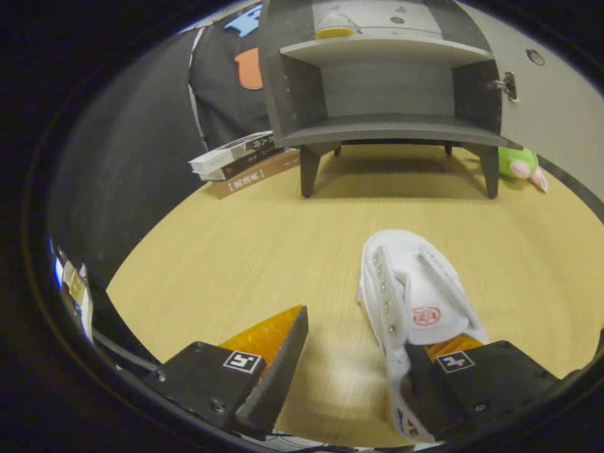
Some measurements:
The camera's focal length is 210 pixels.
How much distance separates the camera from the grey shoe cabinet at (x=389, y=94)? 37.4 centimeters
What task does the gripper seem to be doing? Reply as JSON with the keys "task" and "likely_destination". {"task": "handling a white shoe, probably to put it away", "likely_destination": "the open grey cabinet"}
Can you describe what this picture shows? A fisheye view from a two-fingered gripper shows a white shoe by its right finger on a light wood-look surface, with a small open grey cabinet, some stacked books or boxes and a green and pink item behind.
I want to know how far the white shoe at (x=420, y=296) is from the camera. 13.3 centimeters
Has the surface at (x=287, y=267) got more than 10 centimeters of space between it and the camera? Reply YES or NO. YES
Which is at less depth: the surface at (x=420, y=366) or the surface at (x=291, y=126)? the surface at (x=420, y=366)
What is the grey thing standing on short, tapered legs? A small cabinet
